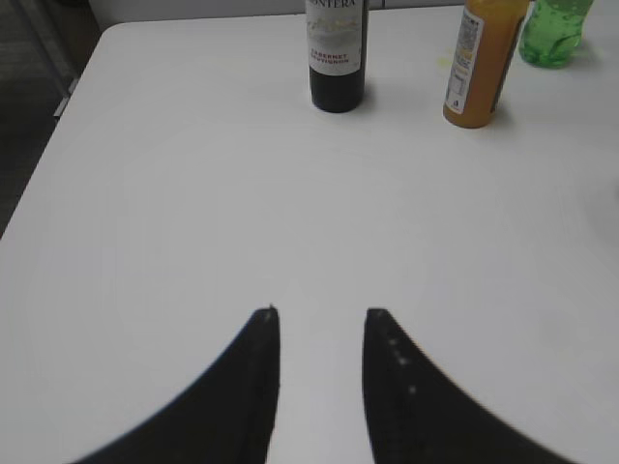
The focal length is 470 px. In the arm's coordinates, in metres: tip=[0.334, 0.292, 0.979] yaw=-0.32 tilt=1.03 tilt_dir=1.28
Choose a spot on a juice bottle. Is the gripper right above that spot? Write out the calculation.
Juice bottle: pixel (490, 21)
Where the gripper would land: below the picture
Error right in the picture ≈ 0.142 m
Error up in the picture ≈ 0.337 m
Picture right, in the arm's axes = (cos(yaw), sin(yaw)) = (cos(-0.32), sin(-0.32)) = (0.949, -0.315)
Picture up, in the arm's axes = (-sin(yaw), cos(yaw)) = (0.315, 0.949)
Move = error right · picture right + error up · picture up = 0.142 · (0.949, -0.315) + 0.337 · (0.315, 0.949) = (0.241, 0.275) m
Target = tip + move = (0.334, 0.292) + (0.241, 0.275) = (0.575, 0.567) m
Distance to move = √(0.241² + 0.275²) = 0.366 m
Lined up (within 0.02 m)? 0.366 ≥ 0.02, so no
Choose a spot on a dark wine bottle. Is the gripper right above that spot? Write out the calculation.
Dark wine bottle: pixel (336, 21)
Where the gripper would land: below the picture
Error right in the picture ≈ 0.010 m
Error up in the picture ≈ 0.360 m
Picture right, in the arm's axes = (cos(yaw), sin(yaw)) = (cos(-0.32), sin(-0.32)) = (0.949, -0.315)
Picture up, in the arm's axes = (-sin(yaw), cos(yaw)) = (0.315, 0.949)
Move = error right · picture right + error up · picture up = 0.010 · (0.949, -0.315) + 0.360 · (0.315, 0.949) = (0.123, 0.338) m
Target = tip + move = (0.334, 0.292) + (0.123, 0.338) = (0.457, 0.630) m
Distance to move = √(0.123² + 0.338²) = 0.360 m
Lined up (within 0.02 m)? 0.360 ≥ 0.02, so no
